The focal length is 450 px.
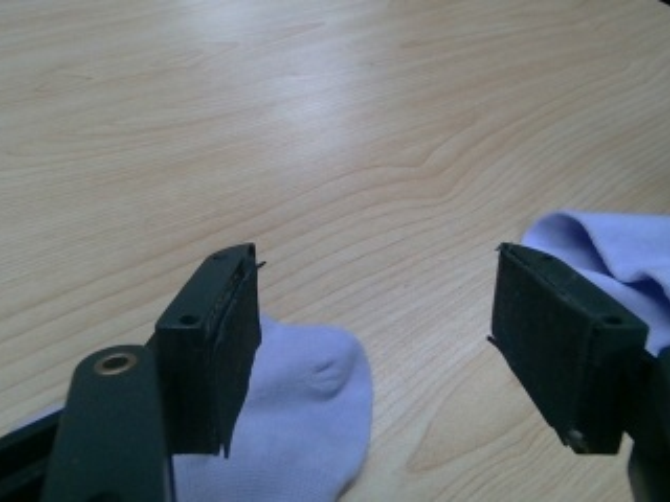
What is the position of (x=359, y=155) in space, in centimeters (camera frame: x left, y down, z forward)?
(-1.3, -5.3, 25.1)

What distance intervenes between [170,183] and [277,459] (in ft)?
0.476

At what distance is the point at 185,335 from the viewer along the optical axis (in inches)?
2.74

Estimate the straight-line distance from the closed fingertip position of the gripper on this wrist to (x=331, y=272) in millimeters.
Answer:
91

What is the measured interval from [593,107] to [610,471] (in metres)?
0.235

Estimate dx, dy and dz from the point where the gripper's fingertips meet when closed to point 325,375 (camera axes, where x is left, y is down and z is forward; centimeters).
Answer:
(1.2, 3.9, 5.3)

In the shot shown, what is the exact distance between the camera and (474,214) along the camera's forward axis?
233 mm

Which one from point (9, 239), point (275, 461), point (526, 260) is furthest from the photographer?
point (9, 239)

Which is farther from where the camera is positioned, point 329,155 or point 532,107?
point 532,107

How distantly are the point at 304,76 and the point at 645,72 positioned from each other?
0.834 feet

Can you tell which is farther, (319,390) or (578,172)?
(578,172)

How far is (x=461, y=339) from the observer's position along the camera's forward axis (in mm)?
189

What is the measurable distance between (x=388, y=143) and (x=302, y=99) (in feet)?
0.205

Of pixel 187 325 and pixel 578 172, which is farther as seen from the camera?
pixel 578 172

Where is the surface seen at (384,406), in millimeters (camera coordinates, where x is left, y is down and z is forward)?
(-18, 58, 169)

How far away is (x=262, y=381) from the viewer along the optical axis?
0.532ft

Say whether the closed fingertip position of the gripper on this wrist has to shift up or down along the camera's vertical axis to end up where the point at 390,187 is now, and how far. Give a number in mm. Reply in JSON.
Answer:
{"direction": "up", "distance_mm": 40}

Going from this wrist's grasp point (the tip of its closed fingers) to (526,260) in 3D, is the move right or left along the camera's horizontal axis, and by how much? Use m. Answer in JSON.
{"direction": "right", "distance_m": 0.030}

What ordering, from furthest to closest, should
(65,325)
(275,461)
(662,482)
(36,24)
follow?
(36,24) > (65,325) > (275,461) > (662,482)

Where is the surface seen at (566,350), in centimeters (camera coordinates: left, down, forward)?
(-3.9, 1.7, 7.6)

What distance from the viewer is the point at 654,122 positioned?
0.976 feet

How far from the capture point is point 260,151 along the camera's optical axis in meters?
0.246

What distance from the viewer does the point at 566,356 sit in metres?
0.076

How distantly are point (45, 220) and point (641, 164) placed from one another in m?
0.325

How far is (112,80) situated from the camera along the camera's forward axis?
0.895 ft

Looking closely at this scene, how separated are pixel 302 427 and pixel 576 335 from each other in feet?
0.356

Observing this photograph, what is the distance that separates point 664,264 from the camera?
8.16 inches
